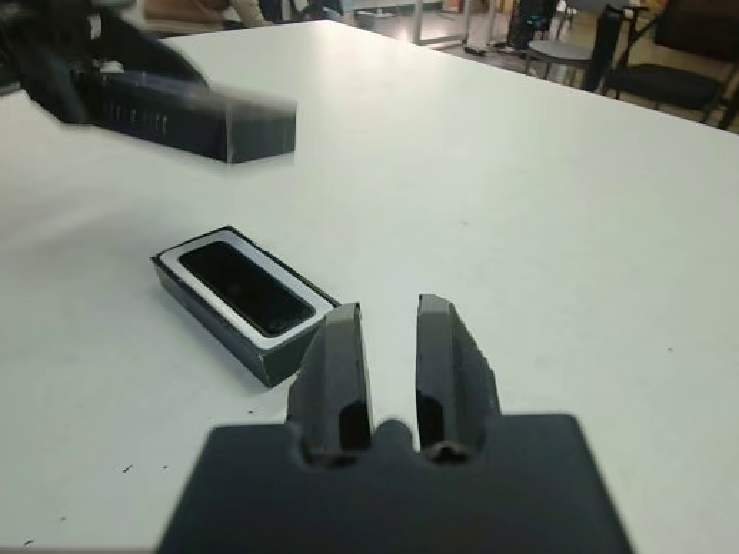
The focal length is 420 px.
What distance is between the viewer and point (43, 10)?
0.243 meters

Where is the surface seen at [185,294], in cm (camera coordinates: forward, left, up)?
(22.8, 9.5, -1.0)

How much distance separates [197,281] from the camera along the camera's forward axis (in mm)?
226

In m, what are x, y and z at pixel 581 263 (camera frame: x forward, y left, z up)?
(0.274, -0.140, 0.009)

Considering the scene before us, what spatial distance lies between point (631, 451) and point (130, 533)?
7.82 inches

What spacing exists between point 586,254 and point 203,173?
31.0cm

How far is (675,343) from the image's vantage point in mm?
216

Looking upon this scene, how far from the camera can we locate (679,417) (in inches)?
7.05

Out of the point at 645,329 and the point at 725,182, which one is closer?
the point at 645,329

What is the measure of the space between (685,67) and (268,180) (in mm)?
2504

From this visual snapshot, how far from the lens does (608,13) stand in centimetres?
196.1

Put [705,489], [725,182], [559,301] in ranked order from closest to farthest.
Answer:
[705,489], [559,301], [725,182]

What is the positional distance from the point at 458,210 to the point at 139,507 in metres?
0.271

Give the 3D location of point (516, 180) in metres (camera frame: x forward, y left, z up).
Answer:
(0.372, -0.128, 0.084)

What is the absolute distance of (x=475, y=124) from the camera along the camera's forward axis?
48.0cm

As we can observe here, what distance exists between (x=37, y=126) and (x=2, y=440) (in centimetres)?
40.2

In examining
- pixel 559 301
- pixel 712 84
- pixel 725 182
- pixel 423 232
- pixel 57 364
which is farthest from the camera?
pixel 712 84

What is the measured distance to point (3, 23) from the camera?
0.798 ft

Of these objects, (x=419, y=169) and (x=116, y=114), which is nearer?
(x=116, y=114)

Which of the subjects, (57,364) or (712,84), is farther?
(712,84)

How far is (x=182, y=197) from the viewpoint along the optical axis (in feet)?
1.132

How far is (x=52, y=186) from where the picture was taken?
36.2 centimetres

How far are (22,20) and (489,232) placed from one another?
11.52 inches
